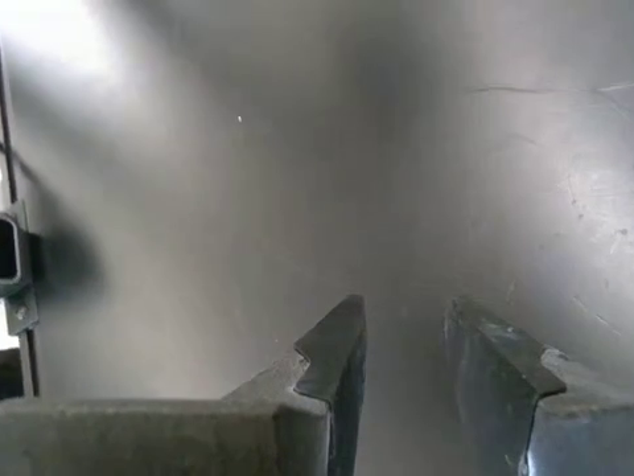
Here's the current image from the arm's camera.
Along the viewing direction, how far away is the spot at <579, 311> in cm?
Answer: around 13.5 centimetres
If I'm looking through this camera, how far away is the spot at <7, 304> in cm?
Answer: around 26.4 centimetres
Measure the spot at <7, 304> to the spot at <295, 382>, straight line. Report lengths in cm.
Answer: around 26.9 centimetres
Tell me how far it is between the spot at <540, 271> and the spot at <135, 269>. Report lengths in cm.
Answer: around 19.6 centimetres
camera to the spot at <295, 382> distance pls
Report lengths in cm.
Answer: around 6.2 centimetres
Estimate the camera's range to the spot at <305, 316>. Report lengths in cm.
Answer: around 18.2 centimetres
What distance separates the spot at <135, 269> from the camera in cm?
Answer: around 23.4 centimetres
What depth would a depth sensor at the camera report for the spot at <498, 259> in cm?
Answer: around 15.1 centimetres
